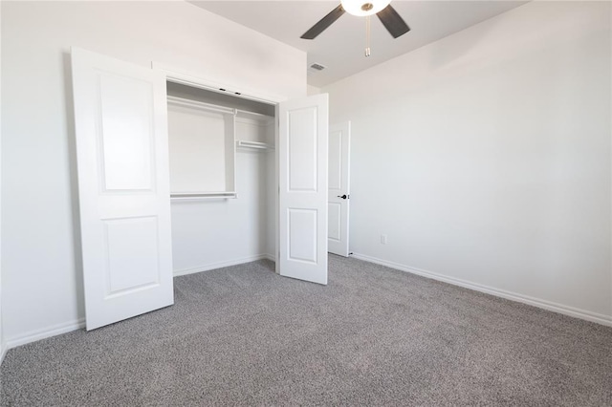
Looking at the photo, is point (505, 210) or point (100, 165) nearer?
point (100, 165)

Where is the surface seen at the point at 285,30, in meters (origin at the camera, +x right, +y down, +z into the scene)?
(-0.23, -1.95, 2.89)

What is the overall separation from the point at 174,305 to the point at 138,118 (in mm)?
1694

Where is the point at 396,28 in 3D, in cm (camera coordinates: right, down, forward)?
(67, -130, 191)

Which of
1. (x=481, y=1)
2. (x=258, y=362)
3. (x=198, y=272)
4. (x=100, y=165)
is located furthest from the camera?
(x=198, y=272)

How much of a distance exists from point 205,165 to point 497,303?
11.9 ft

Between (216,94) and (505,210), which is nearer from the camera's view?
(505,210)

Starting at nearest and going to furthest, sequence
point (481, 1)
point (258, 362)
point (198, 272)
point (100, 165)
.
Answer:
point (258, 362) < point (100, 165) < point (481, 1) < point (198, 272)

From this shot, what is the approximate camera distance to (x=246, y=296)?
8.63 ft

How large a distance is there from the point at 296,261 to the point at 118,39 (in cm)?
272

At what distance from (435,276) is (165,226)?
3.05 metres

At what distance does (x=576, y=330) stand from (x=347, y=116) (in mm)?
3520

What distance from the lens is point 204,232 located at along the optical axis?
3391 mm

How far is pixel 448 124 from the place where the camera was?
3.00 meters

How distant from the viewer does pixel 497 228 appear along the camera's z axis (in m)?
2.68

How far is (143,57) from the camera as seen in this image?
227 centimetres

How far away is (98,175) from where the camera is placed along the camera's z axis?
198 cm

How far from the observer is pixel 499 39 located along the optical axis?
260 centimetres

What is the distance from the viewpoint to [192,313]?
2277 mm

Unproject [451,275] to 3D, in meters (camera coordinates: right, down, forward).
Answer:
(1.71, 0.85, 3.03)

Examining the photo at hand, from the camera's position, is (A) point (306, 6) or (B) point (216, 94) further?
(B) point (216, 94)

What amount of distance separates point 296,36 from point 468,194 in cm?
267

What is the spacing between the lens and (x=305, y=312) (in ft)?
7.58
